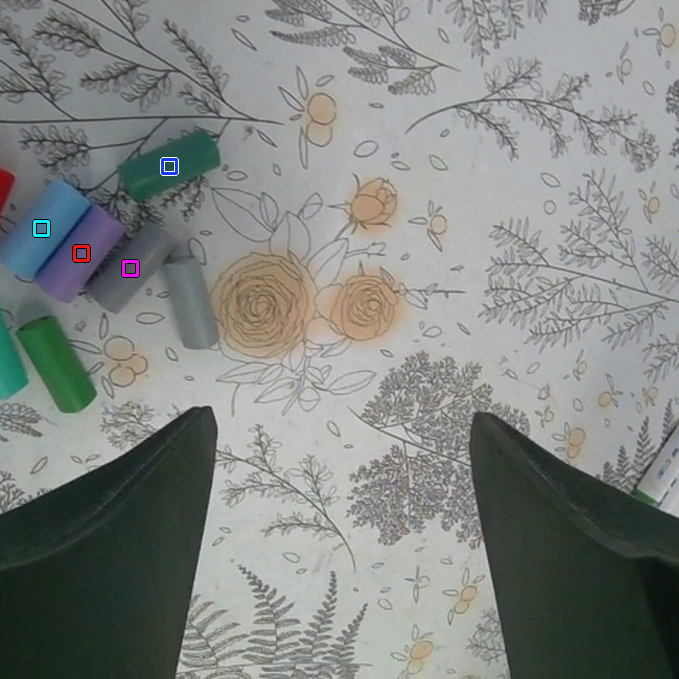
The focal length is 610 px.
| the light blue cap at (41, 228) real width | 1.3 centimeters |
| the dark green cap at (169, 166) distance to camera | 18.7 centimeters |
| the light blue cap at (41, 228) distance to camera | 17.7 centimeters |
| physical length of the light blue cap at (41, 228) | 3.0 centimeters |
